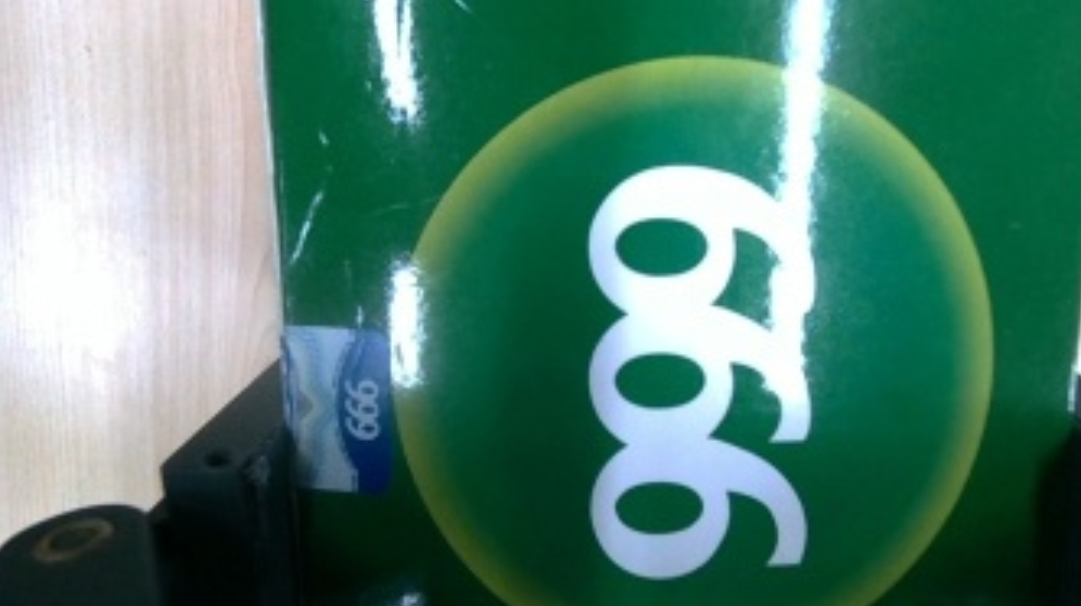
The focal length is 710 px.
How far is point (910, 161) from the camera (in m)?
0.07
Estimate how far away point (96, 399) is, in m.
0.28
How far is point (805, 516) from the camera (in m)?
0.07
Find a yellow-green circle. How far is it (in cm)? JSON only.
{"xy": [649, 89], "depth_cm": 6.6}
